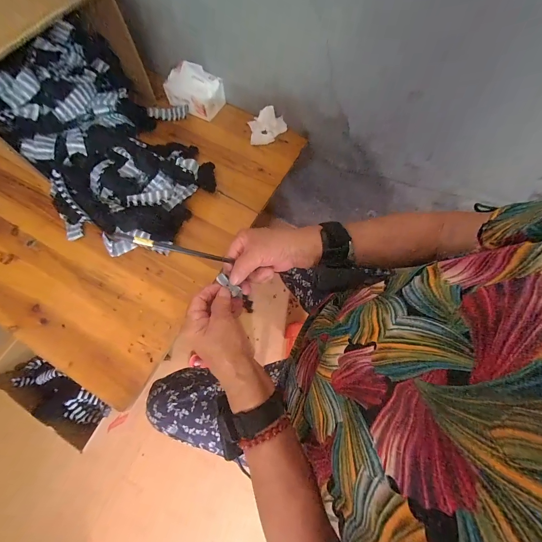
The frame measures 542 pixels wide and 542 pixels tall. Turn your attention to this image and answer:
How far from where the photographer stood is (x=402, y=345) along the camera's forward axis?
244mm

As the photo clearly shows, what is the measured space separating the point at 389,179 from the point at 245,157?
1.245ft

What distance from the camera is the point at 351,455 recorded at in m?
0.224

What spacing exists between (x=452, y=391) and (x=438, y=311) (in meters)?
0.075

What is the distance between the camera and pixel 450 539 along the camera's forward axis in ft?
0.466

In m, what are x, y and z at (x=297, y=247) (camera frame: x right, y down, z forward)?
(0.034, -0.031, 0.340)

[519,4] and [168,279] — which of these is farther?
[168,279]

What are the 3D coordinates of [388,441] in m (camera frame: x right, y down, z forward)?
(0.090, 0.131, 0.201)

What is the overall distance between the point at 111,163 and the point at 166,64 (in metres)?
0.347

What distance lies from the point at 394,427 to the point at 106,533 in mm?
1013

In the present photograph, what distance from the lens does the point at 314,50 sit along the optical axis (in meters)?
0.475

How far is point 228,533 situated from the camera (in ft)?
2.643

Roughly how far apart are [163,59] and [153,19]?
11.3 cm

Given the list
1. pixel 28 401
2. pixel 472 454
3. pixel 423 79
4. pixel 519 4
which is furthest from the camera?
pixel 28 401

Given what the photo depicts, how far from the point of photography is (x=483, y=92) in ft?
1.522

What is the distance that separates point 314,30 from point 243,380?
541 mm

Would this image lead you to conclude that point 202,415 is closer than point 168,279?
Yes

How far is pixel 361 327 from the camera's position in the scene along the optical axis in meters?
0.301

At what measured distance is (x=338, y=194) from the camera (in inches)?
32.28

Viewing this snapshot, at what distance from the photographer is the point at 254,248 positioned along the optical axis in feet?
1.096

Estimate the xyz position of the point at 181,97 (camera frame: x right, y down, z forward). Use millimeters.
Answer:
(-228, -442, 668)

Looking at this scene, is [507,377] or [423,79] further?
[423,79]

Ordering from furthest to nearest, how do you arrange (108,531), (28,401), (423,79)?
(108,531) > (28,401) > (423,79)
